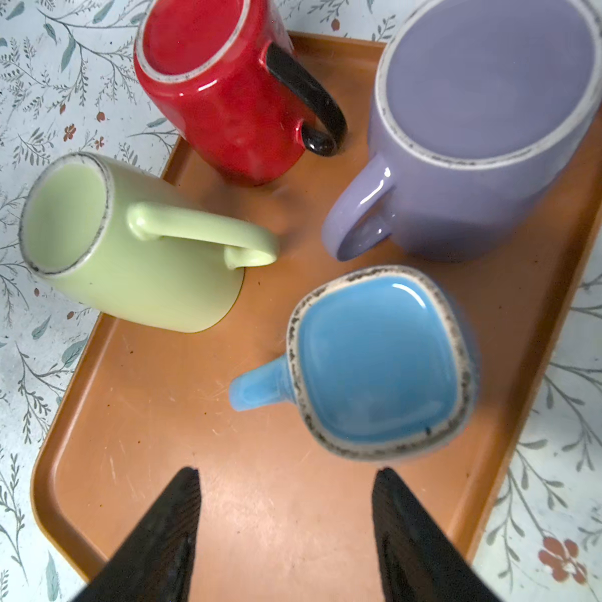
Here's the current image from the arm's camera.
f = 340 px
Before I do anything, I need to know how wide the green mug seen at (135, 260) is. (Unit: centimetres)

7.1 centimetres

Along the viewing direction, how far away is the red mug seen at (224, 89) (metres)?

0.169 metres

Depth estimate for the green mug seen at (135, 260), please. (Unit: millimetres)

160 millimetres

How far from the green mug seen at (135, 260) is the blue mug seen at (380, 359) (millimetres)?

121 millimetres

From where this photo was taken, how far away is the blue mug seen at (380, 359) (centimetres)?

9.8 centimetres

